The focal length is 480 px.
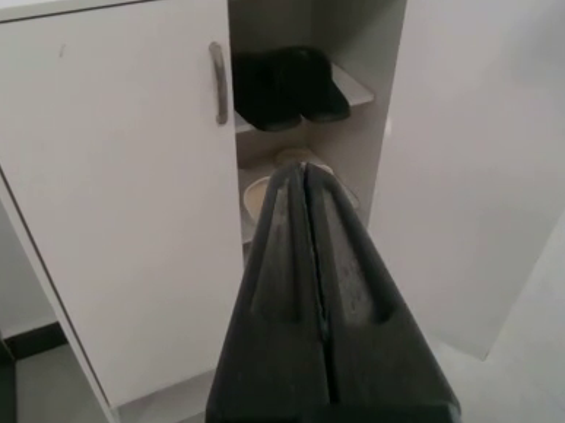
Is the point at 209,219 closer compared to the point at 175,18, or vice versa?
the point at 175,18

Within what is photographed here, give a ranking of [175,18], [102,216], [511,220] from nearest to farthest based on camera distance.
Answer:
[175,18], [102,216], [511,220]

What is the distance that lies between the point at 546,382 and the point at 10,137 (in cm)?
100.5

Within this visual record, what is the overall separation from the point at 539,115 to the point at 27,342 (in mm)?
947

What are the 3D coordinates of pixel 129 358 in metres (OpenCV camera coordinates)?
(-0.217, 0.206, 0.680)

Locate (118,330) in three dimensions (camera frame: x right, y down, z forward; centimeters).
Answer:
(-21.5, 15.6, 63.2)

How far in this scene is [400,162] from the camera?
65.2cm

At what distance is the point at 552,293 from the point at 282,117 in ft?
2.715

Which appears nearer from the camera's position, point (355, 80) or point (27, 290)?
point (355, 80)

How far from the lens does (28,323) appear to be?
35.86 inches

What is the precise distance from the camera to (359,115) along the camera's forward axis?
69.7cm

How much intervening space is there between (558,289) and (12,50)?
114.0 cm

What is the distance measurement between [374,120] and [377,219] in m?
0.152

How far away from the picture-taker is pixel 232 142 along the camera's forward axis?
20.54 inches

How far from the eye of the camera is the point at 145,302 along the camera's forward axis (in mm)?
620

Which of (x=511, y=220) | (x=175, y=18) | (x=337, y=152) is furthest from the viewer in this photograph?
(x=337, y=152)

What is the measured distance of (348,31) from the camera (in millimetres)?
679

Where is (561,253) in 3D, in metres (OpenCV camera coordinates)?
(0.656, 0.097, 1.168)

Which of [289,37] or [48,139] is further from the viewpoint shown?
[289,37]

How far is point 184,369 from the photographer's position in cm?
76.6

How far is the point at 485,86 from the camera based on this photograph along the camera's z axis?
552 millimetres

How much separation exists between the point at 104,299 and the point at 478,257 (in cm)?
50.9

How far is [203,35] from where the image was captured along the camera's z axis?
43.0 centimetres
